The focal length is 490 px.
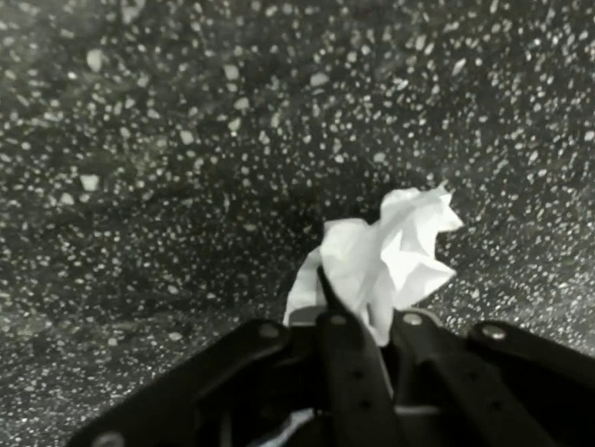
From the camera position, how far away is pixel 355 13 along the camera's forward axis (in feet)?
0.420

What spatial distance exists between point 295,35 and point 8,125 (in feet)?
0.265

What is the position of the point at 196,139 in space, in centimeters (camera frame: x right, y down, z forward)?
(-2.9, -2.4, 14.1)

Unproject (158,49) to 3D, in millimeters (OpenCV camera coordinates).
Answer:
(-36, -44, 124)

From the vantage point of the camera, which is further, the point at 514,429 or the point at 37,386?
the point at 37,386

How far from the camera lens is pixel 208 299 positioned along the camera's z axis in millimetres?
182

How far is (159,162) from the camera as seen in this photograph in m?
0.143

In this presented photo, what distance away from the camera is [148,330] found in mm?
187

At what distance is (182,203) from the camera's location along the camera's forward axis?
153 mm

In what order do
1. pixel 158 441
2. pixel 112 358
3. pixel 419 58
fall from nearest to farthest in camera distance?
pixel 158 441 < pixel 419 58 < pixel 112 358

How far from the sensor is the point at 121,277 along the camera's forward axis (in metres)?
0.168

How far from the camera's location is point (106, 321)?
0.590 ft

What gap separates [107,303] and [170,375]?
0.085 meters

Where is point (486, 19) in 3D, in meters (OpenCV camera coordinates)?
(0.050, -0.054, 0.136)

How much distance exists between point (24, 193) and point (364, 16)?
0.357ft

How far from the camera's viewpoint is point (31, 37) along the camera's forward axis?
0.380ft

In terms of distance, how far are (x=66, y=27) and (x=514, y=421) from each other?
12.7cm

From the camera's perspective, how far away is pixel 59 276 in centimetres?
16.3

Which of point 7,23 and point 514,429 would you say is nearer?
point 514,429

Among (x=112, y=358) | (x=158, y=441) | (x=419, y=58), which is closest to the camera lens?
(x=158, y=441)

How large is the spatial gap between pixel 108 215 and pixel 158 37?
58 millimetres

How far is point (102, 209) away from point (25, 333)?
0.067 m

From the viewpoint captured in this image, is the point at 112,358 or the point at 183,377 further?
the point at 112,358
